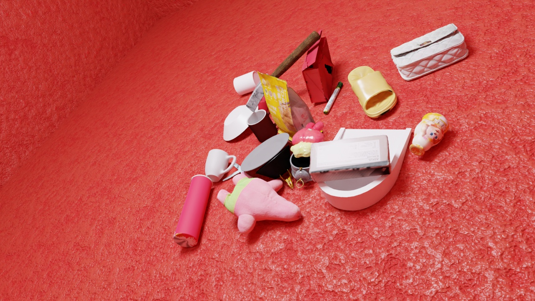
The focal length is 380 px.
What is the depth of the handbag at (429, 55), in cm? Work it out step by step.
Edge pixels: (396, 67), (464, 38)
Physical size ≈ 21.6 cm
Apparent size = √((464 - 396)² + (67 - 38)²) = 74 px
Distance = focal length × physical size / apparent size = 380 × 21.6 / 74 = 110.9 cm
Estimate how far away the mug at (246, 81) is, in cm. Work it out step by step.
Edge pixels: (234, 87), (259, 78)
Physical size ≈ 11.1 cm
Apparent size = √((259 - 234)² + (87 - 78)²) = 27 px
Distance = focal length × physical size / apparent size = 380 × 11.1 / 27 = 156.2 cm
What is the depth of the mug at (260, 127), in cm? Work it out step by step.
Edge pixels: (253, 112), (270, 137)
Physical size ≈ 10.0 cm
Apparent size = √((270 - 253)² + (137 - 112)²) = 30 px
Distance = focal length × physical size / apparent size = 380 × 10.0 / 30 = 126.7 cm
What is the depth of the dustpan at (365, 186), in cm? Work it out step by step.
Edge pixels: (327, 200), (410, 128)
Physical size ≈ 27.1 cm
Apparent size = √((410 - 327)² + (200 - 128)²) = 110 px
Distance = focal length × physical size / apparent size = 380 × 27.1 / 110 = 93.6 cm
